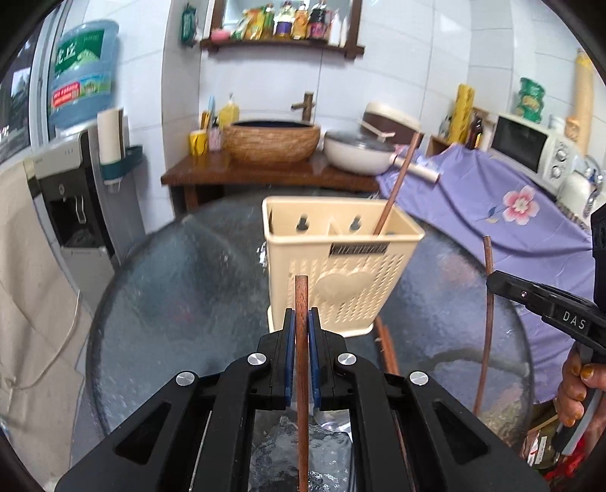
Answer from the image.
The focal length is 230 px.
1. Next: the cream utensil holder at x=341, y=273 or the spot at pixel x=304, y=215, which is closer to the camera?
the cream utensil holder at x=341, y=273
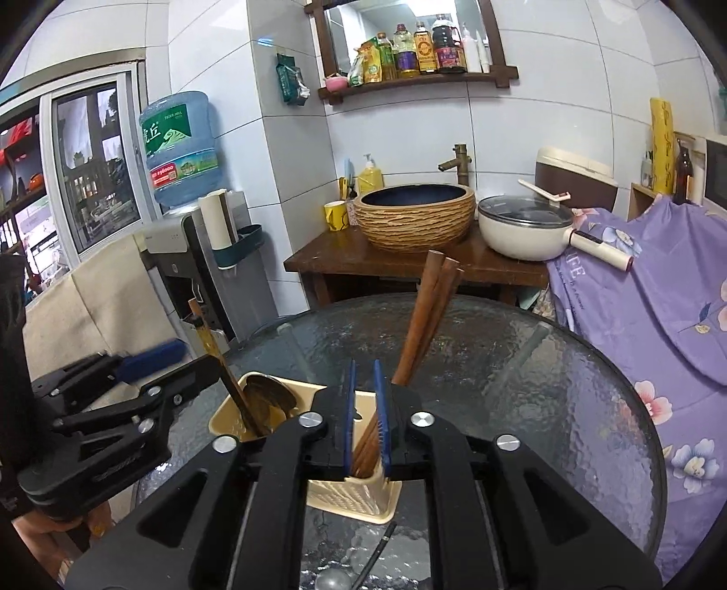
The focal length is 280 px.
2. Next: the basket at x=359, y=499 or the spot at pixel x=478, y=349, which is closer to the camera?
the basket at x=359, y=499
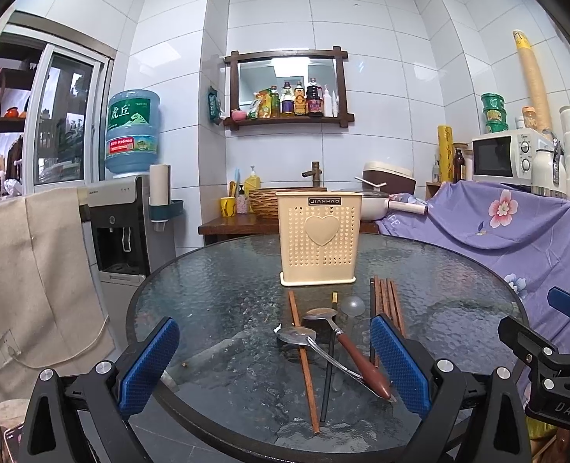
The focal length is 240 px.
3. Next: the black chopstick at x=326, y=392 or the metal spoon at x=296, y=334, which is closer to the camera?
the black chopstick
